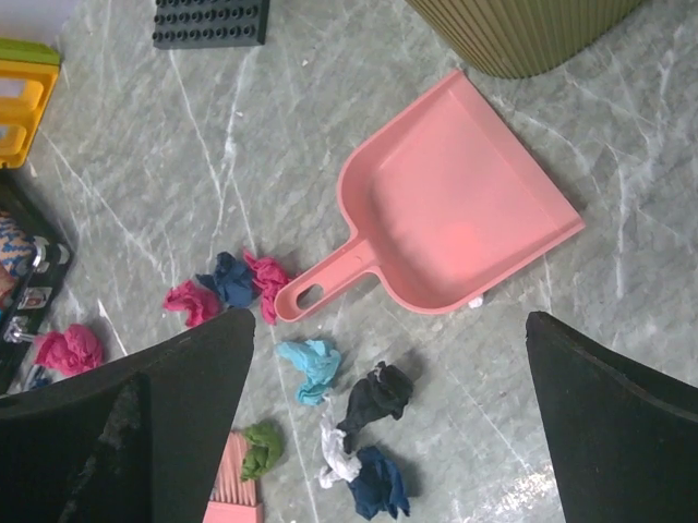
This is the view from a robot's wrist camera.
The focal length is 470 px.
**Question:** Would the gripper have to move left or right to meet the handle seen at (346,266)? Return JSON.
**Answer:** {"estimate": "left"}

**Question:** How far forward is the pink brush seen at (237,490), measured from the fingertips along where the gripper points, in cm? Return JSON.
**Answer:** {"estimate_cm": 2.9}

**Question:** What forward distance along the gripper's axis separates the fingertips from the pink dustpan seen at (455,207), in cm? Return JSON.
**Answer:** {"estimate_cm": 16.5}

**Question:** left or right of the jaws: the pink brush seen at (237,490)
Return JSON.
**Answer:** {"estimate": "left"}

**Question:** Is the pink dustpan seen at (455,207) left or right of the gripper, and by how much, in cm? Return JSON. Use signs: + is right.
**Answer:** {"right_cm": 4.1}

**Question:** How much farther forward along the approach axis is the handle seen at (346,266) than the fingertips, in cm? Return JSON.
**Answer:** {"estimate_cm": 13.2}

